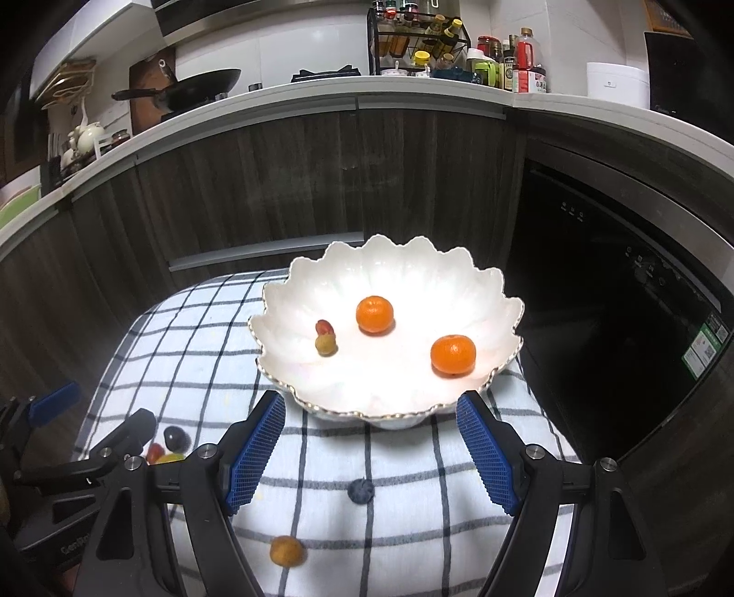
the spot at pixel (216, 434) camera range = 24.1 cm
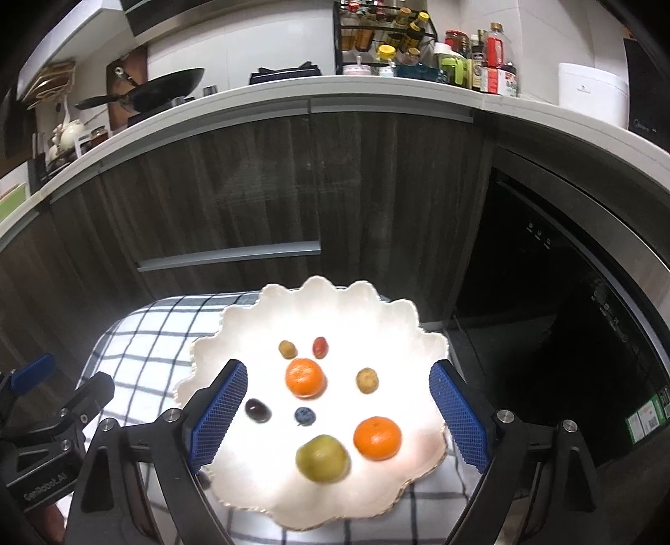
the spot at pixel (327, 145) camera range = 47.7 cm
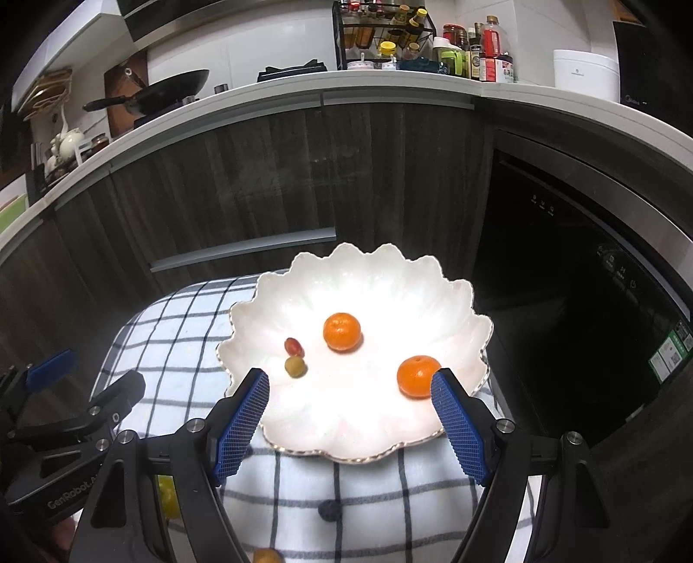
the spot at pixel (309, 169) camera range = 55.9 cm
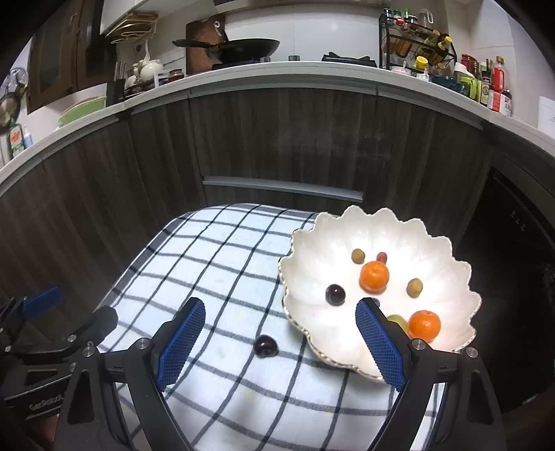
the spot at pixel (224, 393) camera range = 19.2 cm
